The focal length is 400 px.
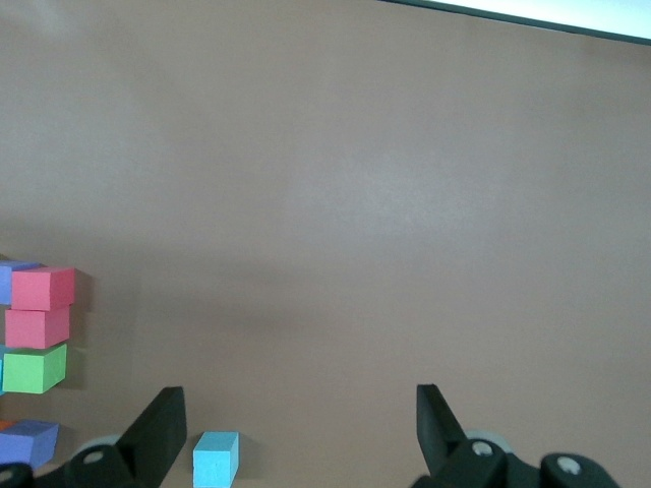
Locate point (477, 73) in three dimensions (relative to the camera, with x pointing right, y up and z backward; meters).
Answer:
(0.240, 0.276, -0.627)

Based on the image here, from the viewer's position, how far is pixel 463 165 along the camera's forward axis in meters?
0.636

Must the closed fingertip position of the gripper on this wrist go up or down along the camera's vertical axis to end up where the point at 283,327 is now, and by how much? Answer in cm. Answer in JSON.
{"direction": "down", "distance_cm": 7.7}

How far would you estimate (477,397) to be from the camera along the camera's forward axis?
2.170 ft

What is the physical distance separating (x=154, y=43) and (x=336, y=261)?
0.460 m

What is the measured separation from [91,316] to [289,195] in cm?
39.3

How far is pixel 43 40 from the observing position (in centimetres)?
63.1

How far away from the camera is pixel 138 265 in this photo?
2.138 feet

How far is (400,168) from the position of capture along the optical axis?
63.8 cm

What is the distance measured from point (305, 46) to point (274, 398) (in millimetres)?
581

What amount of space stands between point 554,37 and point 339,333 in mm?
591

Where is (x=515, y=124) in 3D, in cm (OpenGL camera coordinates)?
(30.2, 19.6, -63.1)

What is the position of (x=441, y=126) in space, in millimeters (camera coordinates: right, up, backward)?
(184, 192, -633)

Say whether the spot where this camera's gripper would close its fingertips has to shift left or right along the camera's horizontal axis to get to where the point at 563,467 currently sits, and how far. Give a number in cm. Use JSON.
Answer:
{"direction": "right", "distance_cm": 6.7}

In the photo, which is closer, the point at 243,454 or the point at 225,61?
the point at 225,61

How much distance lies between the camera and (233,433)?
66.5 cm

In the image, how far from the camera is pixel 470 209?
641 mm

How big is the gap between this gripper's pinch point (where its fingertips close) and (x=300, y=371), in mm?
521

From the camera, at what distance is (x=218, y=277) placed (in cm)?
65.1

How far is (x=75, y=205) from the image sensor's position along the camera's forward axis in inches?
25.44

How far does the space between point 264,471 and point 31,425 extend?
399 millimetres

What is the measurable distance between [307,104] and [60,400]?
2.142 ft

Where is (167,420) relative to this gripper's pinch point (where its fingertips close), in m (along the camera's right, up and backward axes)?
(-0.043, 0.001, 0.033)
